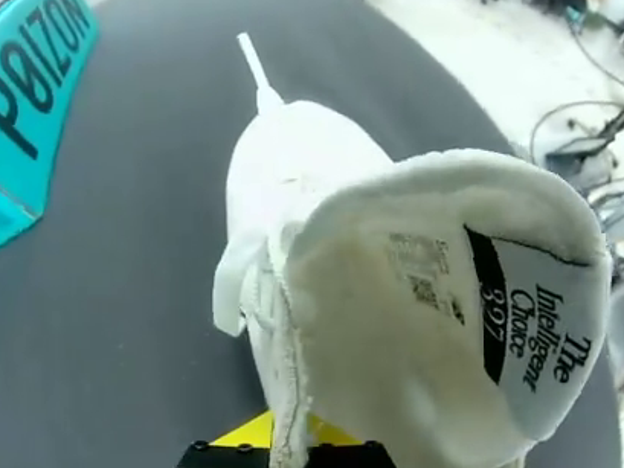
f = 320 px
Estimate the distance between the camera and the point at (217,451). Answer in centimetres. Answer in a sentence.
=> It's 7.8 centimetres away.
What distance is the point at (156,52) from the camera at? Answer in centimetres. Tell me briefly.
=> Around 30.5 centimetres.
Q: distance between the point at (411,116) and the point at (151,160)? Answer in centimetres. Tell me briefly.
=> About 20.8 centimetres apart.
